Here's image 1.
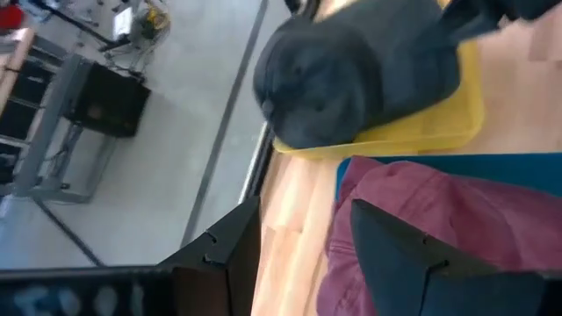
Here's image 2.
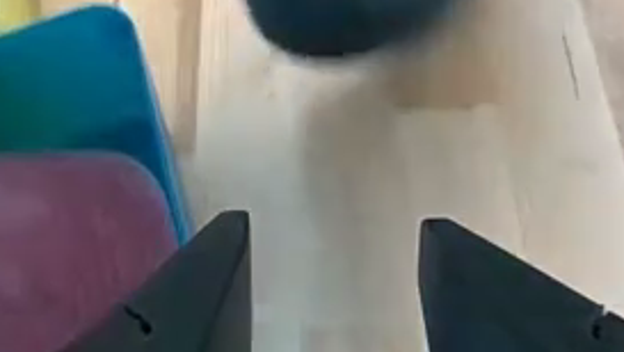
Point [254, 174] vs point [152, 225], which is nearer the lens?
point [152, 225]
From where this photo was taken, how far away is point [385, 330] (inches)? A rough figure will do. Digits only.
11
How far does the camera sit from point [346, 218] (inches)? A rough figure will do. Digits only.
12
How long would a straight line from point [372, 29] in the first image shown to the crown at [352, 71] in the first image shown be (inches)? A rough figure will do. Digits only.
2
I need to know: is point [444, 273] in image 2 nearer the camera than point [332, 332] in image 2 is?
Yep.
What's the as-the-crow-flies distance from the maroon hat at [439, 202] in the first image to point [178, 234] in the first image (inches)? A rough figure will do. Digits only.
74
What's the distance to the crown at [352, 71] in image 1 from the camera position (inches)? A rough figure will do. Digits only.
12
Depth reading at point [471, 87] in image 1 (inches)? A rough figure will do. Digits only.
14
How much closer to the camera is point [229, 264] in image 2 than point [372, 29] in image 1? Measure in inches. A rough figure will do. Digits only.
9
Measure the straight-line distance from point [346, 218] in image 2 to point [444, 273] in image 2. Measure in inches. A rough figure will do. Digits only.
8
